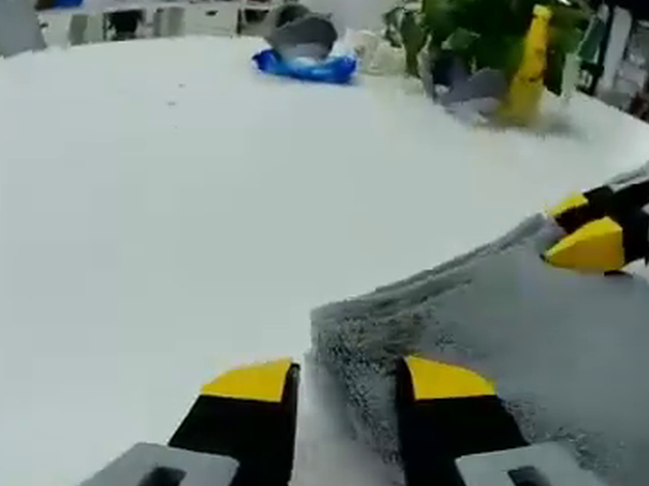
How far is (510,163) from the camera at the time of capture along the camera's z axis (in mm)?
386

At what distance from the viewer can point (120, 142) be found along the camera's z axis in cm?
30.6

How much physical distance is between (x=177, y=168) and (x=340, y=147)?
157mm

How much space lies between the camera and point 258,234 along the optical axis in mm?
227

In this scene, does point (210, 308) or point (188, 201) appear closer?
point (210, 308)

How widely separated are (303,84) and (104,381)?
50.9 cm

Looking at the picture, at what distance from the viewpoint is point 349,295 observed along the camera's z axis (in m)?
0.194

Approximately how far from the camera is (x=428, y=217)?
0.267 meters

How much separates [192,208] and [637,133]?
3.766ft

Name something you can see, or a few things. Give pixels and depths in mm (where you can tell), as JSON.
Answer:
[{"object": "potted plant", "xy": [483, 24], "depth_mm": 500}, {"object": "white table", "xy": [72, 220], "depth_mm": 209}, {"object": "grey towel", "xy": [555, 347]}, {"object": "yellow bottle", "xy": [531, 68], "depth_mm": 487}, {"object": "blue packet", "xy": [303, 68], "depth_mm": 558}]

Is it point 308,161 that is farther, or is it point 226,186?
point 308,161

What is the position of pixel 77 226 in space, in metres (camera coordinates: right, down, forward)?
(-0.159, -0.005, 0.206)

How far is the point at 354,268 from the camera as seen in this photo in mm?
212

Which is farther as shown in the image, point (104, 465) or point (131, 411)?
point (131, 411)

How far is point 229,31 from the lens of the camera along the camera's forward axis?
7.559ft

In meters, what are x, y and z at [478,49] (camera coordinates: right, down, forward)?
(0.244, -0.307, 0.511)

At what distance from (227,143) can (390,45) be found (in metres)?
0.451

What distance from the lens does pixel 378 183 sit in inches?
11.86
